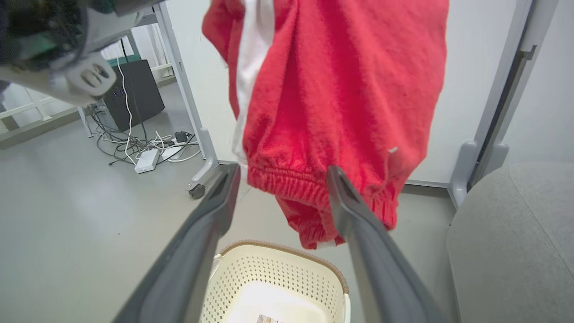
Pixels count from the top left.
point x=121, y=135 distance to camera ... 1.62m
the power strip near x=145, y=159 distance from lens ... 1.22m
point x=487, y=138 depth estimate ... 0.62m
